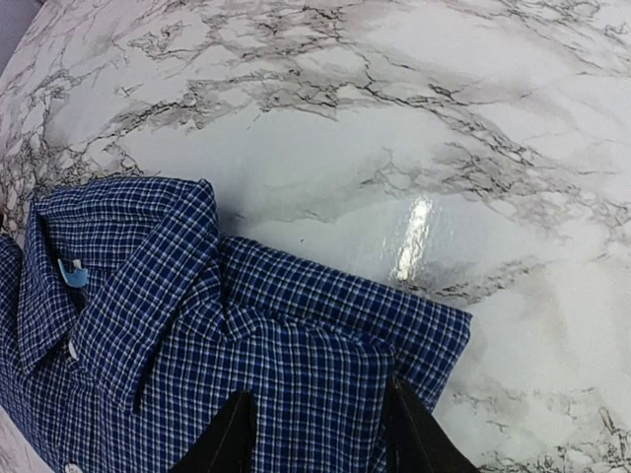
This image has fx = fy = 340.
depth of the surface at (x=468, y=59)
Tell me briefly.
The surface at (x=468, y=59) sits about 6.5in away.
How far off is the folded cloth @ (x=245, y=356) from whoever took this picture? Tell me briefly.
Around 5.2in.
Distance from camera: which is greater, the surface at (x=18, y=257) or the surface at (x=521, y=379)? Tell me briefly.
The surface at (x=18, y=257), by depth.
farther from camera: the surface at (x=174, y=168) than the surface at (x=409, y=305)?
Yes
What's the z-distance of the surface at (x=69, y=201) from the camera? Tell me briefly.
Depth: 7.0in.
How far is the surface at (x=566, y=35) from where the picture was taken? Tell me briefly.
I'd estimate 5.9in.
